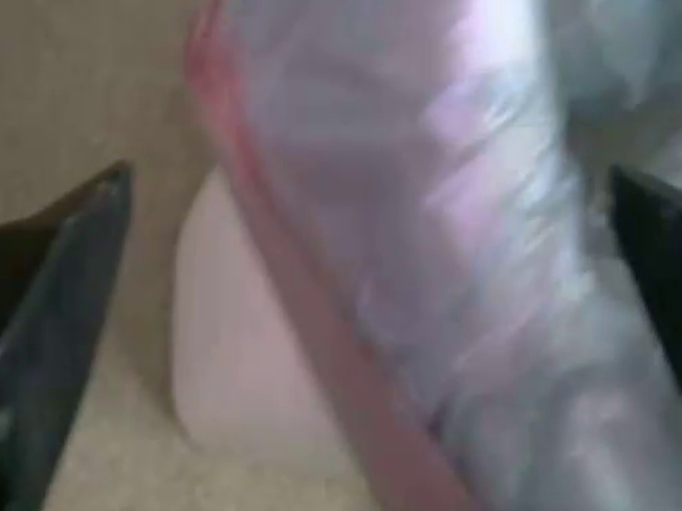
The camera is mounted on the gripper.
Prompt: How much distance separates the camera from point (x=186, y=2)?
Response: 36.9 centimeters.

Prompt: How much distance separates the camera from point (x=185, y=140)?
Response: 35.7 centimeters.

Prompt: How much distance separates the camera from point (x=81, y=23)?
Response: 34.0 centimeters.

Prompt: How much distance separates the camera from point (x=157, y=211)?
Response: 34.4 centimeters.

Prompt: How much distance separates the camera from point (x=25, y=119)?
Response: 31.9 centimeters.

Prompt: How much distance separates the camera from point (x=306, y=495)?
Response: 35.5 centimeters.

